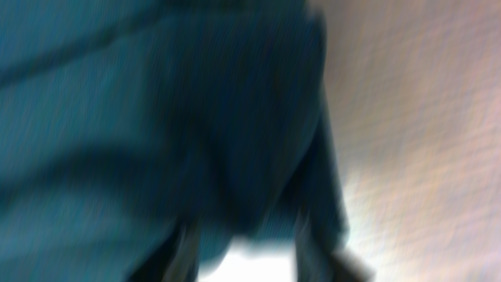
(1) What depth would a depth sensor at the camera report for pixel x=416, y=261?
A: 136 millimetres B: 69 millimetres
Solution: A
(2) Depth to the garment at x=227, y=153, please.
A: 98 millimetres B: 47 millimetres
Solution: A
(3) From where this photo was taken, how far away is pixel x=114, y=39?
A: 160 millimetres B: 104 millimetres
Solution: B
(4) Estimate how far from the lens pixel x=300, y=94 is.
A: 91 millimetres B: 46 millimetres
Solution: A
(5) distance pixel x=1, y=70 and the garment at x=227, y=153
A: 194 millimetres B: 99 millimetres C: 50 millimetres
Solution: B
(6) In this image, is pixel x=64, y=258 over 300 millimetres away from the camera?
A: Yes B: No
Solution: B
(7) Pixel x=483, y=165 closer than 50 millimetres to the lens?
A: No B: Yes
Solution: A
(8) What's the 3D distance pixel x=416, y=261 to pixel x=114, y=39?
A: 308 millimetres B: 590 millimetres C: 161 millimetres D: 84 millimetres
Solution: C
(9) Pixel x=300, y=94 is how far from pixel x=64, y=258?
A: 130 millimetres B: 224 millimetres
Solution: A
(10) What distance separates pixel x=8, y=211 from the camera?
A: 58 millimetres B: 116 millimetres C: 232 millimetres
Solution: B
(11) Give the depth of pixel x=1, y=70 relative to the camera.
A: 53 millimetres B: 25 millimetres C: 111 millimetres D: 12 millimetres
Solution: C
